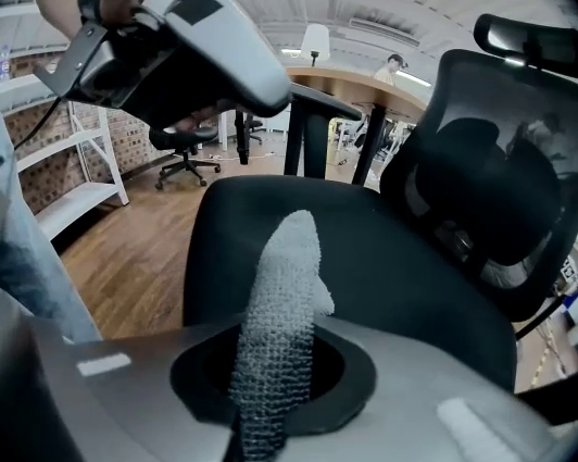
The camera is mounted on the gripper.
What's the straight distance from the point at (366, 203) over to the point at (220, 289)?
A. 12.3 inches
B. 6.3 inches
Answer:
A
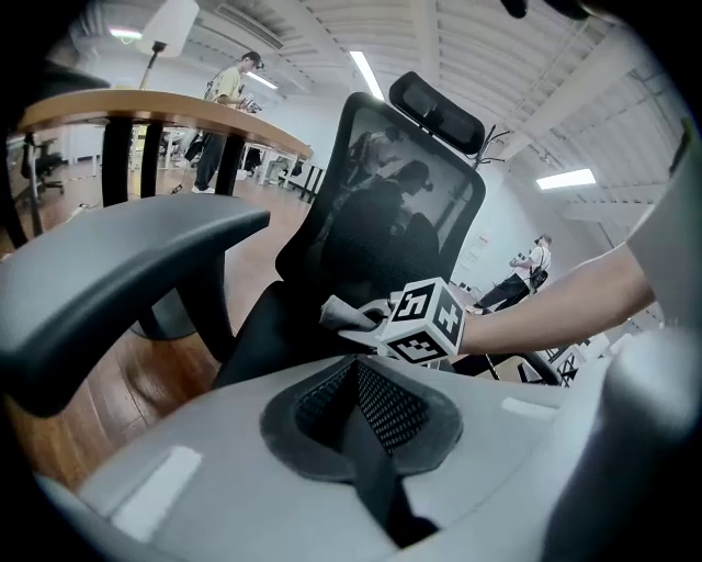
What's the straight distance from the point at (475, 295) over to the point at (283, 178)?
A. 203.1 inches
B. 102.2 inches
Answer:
A
